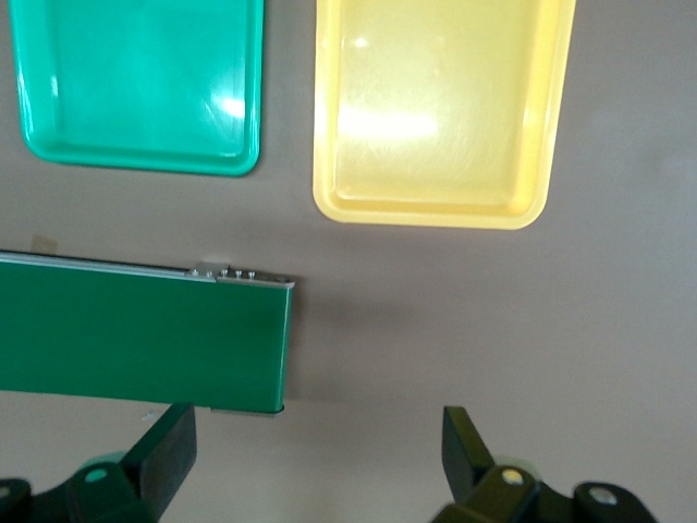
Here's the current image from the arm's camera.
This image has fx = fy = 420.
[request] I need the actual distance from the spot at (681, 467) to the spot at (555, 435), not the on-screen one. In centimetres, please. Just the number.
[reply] 19.4
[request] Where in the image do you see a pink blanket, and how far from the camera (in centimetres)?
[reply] no pink blanket visible
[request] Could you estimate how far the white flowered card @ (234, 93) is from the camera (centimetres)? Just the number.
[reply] no white flowered card visible
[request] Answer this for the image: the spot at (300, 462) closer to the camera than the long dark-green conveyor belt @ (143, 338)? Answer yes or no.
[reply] no
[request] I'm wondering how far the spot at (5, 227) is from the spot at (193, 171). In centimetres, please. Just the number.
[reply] 24.1
